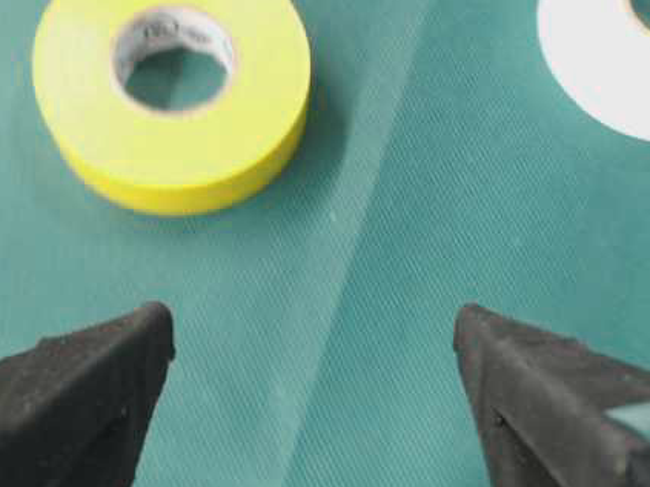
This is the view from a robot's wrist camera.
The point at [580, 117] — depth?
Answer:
Estimated at 30 cm.
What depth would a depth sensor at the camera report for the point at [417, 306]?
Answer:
Maybe 27 cm.
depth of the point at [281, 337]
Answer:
About 27 cm from the camera.
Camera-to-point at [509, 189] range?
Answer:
Depth: 29 cm.
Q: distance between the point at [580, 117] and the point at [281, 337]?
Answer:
Estimated: 11 cm.
